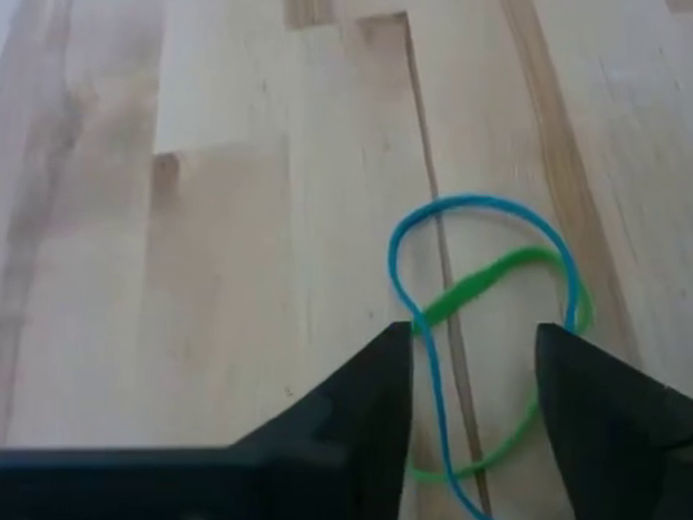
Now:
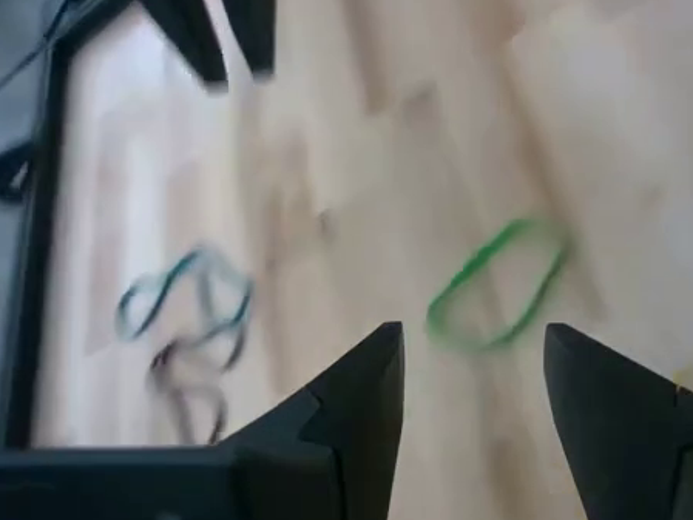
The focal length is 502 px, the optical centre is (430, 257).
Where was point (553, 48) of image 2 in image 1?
[603, 21]
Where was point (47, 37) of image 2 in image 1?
out of view
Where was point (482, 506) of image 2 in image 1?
out of view
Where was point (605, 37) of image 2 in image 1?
[680, 31]
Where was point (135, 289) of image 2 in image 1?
out of view
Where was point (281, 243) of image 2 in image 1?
[65, 186]
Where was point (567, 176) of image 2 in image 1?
[612, 207]
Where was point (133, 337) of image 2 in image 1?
out of view
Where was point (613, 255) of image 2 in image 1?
[680, 351]
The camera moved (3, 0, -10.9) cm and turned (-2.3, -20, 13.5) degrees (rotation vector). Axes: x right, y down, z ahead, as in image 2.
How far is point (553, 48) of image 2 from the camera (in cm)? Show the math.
In image 1: (603, 21)
Lens distortion: small
With the camera's turn undone = (603, 21) rotated by (2.3, 20, -13.5) degrees = (759, -117)
Shift in x = 759 - 553 = 206 px
Pixels from centre = 759 - 430 = 329 px
Depth = (focal length × move right - pixels from centre × move ahead) / shift = (502 × 3 - 329 × (-10.9)) / 206 = (1506 - (-3586.1)) / 206 = 5092.1 / 206 = 24.7 cm
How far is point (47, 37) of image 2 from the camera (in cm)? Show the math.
In image 1: out of view, so can't triangulate
Depth ≈ 50.4 cm
